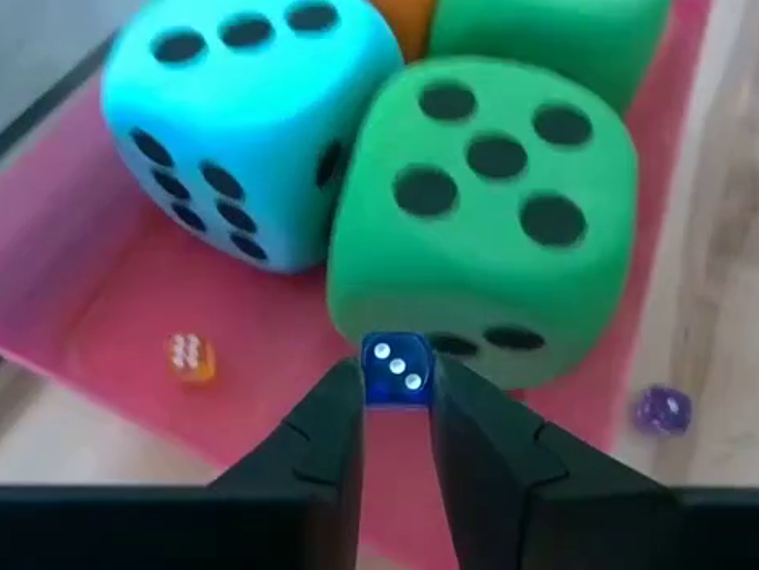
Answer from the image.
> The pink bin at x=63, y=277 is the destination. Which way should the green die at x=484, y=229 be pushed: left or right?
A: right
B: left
B
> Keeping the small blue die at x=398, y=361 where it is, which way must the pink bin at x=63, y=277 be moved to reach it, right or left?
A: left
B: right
B
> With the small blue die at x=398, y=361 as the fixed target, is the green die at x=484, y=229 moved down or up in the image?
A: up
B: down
B
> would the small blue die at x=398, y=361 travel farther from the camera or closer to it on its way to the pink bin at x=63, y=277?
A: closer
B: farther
B
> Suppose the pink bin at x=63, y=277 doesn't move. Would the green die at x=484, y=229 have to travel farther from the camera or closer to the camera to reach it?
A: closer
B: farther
B
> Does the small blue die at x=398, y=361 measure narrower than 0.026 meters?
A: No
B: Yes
B
